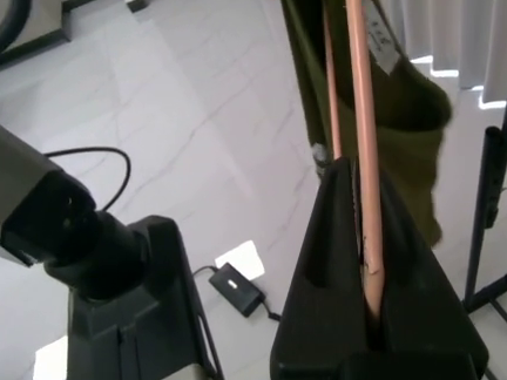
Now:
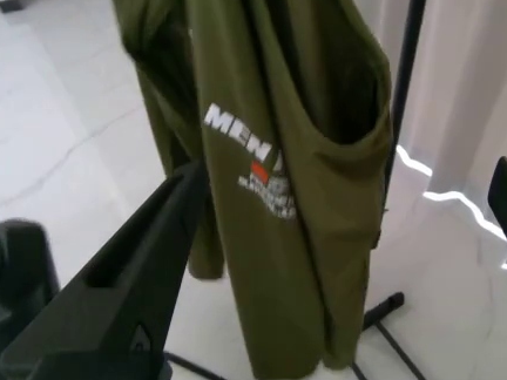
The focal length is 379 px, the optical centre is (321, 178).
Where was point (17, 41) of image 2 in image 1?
[144, 37]
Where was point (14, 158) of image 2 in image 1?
[151, 143]
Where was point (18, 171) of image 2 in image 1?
[155, 154]
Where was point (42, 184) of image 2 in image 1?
[174, 165]
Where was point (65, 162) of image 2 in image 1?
[189, 143]
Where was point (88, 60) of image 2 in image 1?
[201, 46]
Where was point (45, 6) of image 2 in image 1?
[162, 0]
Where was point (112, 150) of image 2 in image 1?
[227, 130]
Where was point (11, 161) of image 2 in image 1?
[149, 145]
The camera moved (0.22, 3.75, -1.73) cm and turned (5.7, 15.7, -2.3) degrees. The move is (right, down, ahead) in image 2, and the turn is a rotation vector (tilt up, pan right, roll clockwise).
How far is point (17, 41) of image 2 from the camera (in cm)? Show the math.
Same point in image 1: (144, 37)
Lens distortion: too large to triangulate
Depth ≈ 236.1 cm
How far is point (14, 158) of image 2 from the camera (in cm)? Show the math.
Same point in image 1: (151, 143)
Lens distortion: too large to triangulate
Depth ≈ 164.6 cm
